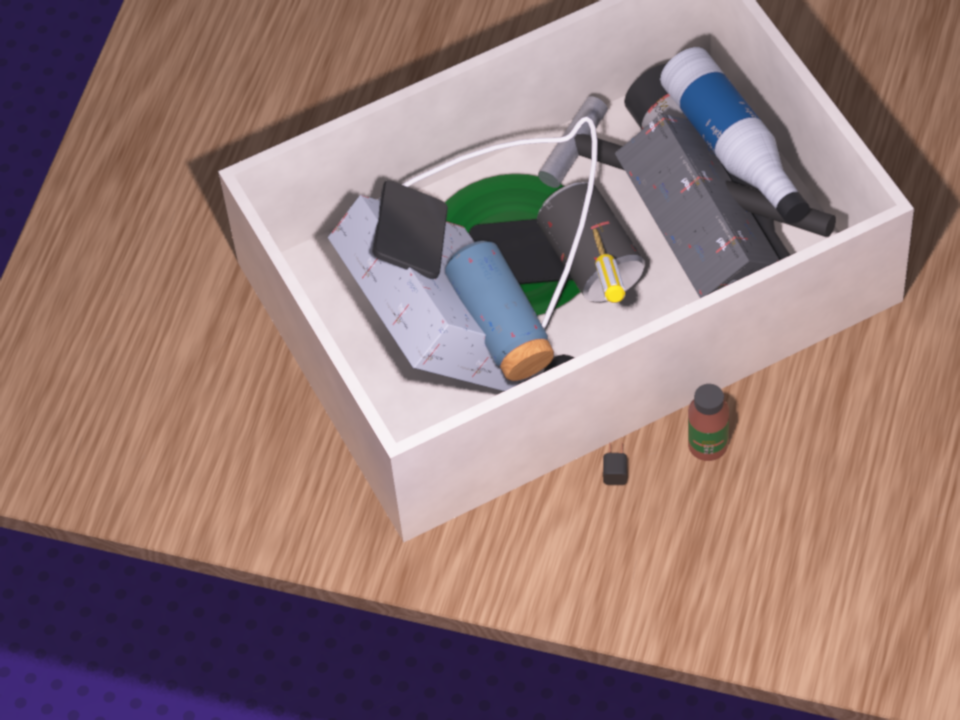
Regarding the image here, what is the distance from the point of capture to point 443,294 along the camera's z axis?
2.999 metres

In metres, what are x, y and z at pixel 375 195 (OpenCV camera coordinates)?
(-0.115, -0.180, 3.255)

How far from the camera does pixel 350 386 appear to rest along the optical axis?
295.4 cm

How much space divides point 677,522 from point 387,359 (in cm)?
36.6

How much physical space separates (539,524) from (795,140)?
526mm

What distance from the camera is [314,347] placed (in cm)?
303.4

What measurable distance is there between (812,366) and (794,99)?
28.9cm

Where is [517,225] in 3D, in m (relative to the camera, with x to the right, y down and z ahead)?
(0.041, -0.145, 3.212)

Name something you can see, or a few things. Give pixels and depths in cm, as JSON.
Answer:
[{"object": "can", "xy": [599, 216], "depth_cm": 311.6}, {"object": "screwdriver", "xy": [608, 273], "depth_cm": 300.7}]

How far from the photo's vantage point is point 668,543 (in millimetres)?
3033

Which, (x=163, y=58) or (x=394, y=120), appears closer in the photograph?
(x=394, y=120)

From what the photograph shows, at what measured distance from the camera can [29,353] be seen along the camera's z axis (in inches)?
126.01

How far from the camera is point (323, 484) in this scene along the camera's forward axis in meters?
3.093

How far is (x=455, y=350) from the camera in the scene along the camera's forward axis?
2981mm

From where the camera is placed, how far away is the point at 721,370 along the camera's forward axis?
3099 mm

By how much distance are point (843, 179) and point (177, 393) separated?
29.24 inches

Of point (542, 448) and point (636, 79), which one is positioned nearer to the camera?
point (542, 448)
